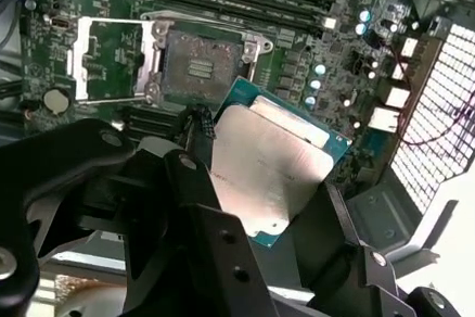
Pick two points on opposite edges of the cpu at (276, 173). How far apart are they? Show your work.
Actual size ≈ 4.2 cm
Edge pixels: (215, 135), (312, 196)
Size in the image = sqrt((312 - 215)^2 + (196 - 135)^2) = 115 px
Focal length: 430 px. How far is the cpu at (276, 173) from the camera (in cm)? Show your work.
Distance = focal length * actual size / size in the image = 430 * 4.2 / 115 = 15.7 cm
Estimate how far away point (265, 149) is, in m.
0.149
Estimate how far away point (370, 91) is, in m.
0.351
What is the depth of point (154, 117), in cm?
36.5
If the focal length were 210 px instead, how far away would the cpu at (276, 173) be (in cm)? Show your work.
Distance = focal length * actual size / size in the image = 210 * 4.2 / 115 = 7.7 cm
